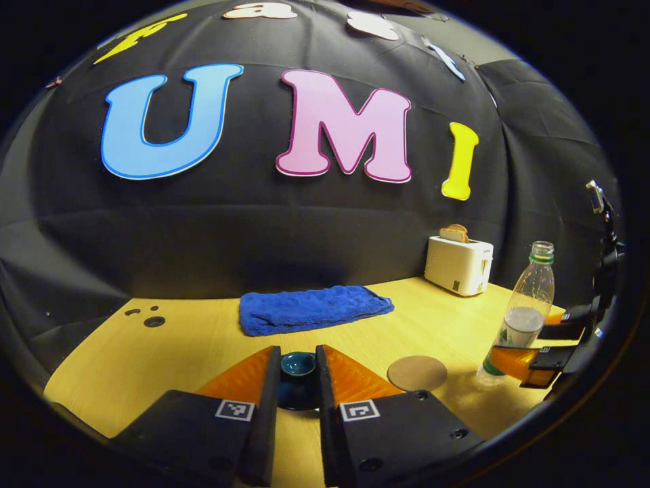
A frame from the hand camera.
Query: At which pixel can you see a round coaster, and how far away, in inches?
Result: (417, 373), 10.2in
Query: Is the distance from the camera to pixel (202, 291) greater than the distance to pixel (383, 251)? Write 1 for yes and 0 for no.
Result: 0
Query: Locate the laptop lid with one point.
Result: Not in view
